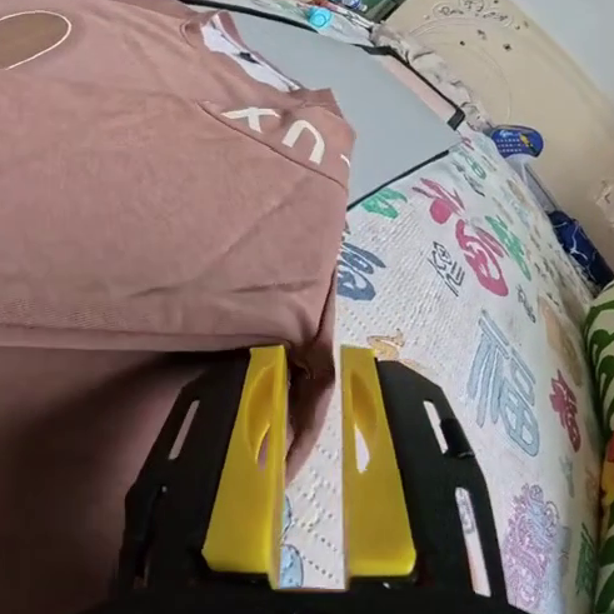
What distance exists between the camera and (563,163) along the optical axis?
1701mm

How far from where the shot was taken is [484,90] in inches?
68.93

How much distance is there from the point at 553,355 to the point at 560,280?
2.005 ft

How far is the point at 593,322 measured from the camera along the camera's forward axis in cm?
87.0

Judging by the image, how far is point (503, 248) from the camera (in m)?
0.71

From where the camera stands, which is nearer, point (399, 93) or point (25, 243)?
point (25, 243)

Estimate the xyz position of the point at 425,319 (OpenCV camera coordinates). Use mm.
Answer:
(132, 12, 377)

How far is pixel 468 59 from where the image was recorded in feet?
5.64

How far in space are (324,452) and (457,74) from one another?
2339 mm

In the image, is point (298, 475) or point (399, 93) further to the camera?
point (399, 93)

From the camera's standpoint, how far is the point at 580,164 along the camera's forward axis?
5.426 feet

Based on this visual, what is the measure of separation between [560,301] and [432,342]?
829 mm

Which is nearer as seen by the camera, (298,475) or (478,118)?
(298,475)

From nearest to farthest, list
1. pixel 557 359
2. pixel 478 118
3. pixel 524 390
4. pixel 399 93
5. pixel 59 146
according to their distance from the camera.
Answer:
pixel 59 146 < pixel 524 390 < pixel 557 359 < pixel 399 93 < pixel 478 118

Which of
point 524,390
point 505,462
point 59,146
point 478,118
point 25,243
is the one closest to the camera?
point 25,243

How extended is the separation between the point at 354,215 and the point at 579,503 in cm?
58.4

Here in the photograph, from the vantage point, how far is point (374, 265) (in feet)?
1.23

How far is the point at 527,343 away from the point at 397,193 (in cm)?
34.2

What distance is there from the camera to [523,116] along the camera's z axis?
5.624 ft

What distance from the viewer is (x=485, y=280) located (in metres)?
0.55

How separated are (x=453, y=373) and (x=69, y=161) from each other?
15.90 inches

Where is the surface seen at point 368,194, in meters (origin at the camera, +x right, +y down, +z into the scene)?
(0.080, -0.150, 0.454)

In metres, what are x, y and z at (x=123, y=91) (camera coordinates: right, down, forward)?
(-0.178, -0.215, 0.288)
